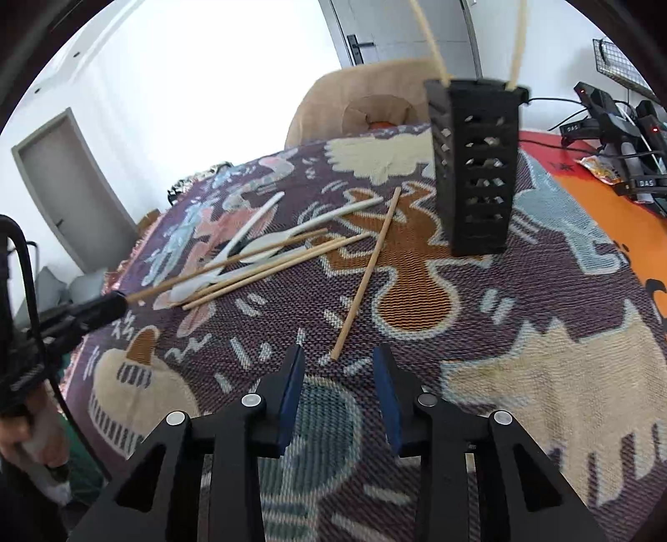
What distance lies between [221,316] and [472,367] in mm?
194

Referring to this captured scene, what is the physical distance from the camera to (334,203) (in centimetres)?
27.7

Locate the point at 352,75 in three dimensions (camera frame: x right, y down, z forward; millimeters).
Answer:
(43, -595, 539)

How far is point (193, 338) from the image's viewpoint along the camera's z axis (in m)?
0.194

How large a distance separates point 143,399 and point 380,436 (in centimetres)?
20.3

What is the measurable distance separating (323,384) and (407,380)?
6.6 cm

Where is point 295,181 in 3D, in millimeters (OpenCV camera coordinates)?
(-63, -157, 357)

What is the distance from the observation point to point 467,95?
95mm

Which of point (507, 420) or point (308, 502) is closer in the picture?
point (507, 420)

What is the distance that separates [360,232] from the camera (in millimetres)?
229

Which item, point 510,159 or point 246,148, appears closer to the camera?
point 510,159

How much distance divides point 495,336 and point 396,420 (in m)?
0.095

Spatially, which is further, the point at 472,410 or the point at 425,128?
the point at 425,128

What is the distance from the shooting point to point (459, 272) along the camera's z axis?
170 mm

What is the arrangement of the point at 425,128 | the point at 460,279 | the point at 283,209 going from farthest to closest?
the point at 425,128, the point at 283,209, the point at 460,279

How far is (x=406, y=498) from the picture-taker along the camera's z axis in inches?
3.49

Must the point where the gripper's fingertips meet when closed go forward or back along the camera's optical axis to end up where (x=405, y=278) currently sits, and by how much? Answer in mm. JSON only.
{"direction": "forward", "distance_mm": 51}

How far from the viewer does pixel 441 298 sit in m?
0.160

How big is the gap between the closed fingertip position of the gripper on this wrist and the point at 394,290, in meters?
0.069

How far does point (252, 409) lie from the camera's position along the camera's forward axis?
72mm

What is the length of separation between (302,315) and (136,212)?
3.019 meters

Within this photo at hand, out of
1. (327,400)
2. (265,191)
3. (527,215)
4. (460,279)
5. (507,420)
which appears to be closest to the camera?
(507,420)

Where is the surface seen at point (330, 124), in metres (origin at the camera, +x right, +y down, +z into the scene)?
(-0.020, -0.453, 0.611)

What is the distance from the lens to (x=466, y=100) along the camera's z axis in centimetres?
9.7

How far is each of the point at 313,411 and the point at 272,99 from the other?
186.9 cm

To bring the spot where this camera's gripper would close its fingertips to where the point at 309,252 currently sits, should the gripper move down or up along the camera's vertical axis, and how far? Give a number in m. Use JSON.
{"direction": "up", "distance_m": 0.067}

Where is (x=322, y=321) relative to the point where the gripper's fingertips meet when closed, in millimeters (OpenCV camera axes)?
(-11, -13, 45)
